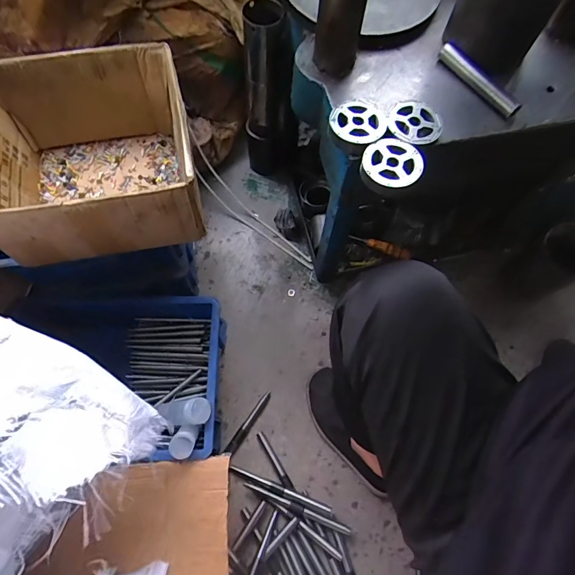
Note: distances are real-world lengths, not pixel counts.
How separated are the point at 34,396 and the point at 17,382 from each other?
0.084 feet

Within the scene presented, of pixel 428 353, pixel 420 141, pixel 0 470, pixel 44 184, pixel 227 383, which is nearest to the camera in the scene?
pixel 428 353

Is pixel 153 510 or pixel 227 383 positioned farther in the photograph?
pixel 227 383

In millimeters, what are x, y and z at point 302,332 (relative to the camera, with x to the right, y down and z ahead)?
(36, 105, 914)

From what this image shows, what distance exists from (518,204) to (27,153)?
976 mm

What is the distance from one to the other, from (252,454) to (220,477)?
165 millimetres

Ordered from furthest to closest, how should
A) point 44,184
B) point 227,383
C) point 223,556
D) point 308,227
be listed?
1. point 308,227
2. point 227,383
3. point 44,184
4. point 223,556

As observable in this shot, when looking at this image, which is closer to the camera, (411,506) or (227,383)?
(411,506)

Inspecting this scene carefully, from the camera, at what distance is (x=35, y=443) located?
0.465 m

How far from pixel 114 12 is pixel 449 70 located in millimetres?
729

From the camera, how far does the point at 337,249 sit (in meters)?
1.002

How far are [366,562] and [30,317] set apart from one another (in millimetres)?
811

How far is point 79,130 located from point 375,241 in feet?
2.161

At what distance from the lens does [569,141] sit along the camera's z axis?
63.9cm

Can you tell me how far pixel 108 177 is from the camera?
689 mm

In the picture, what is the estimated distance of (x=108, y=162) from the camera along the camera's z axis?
0.700 meters

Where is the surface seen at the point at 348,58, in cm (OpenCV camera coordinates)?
(9.0, -33.9, 57.8)

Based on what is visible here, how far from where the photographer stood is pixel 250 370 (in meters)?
0.879

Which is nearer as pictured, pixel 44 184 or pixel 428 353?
pixel 428 353

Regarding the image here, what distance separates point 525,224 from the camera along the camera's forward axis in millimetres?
892

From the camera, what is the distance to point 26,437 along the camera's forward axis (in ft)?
1.510

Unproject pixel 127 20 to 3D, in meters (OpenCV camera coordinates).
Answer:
(-0.354, -0.591, 0.867)

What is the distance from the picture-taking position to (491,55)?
2.201 ft
